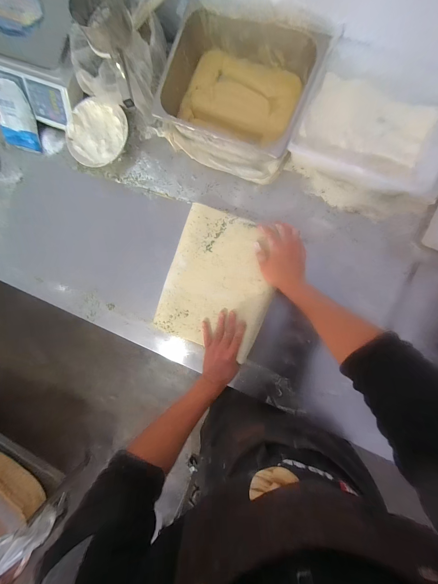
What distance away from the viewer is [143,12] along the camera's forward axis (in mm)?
495

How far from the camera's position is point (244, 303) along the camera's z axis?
56.5 cm

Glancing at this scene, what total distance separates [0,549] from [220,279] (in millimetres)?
1731

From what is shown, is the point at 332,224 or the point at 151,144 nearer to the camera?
the point at 332,224

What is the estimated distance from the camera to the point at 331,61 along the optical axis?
48.8 cm

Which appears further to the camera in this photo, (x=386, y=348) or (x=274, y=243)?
(x=274, y=243)

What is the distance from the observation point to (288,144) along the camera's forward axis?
0.501m

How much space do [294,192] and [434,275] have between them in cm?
39.7

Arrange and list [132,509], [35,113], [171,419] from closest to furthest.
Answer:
1. [132,509]
2. [171,419]
3. [35,113]

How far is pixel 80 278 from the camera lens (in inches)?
32.11

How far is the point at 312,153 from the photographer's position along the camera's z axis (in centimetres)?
55.4

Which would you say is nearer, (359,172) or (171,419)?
(171,419)

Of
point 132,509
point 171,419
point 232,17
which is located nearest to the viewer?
point 132,509

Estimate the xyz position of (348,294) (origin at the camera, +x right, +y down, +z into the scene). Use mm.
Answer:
(316, 6, 549)

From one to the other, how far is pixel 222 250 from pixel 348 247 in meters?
0.310

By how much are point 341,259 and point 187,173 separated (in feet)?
1.531

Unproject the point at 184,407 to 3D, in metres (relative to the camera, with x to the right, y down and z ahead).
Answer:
(-0.073, 0.245, 0.478)

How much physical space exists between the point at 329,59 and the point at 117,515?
3.001 feet

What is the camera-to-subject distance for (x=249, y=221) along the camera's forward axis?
569mm

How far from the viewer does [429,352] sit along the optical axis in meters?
0.604

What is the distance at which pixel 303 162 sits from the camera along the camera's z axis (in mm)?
565

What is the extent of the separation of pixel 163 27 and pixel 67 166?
0.469 metres

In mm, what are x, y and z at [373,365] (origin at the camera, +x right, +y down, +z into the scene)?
(241, 114, 352)
